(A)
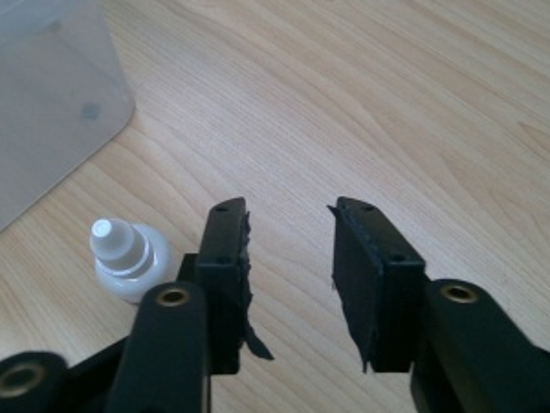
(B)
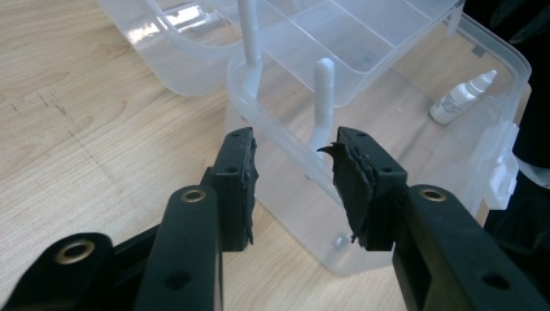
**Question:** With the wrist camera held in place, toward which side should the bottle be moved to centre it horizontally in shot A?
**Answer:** right

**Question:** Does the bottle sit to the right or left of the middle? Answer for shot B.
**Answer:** right

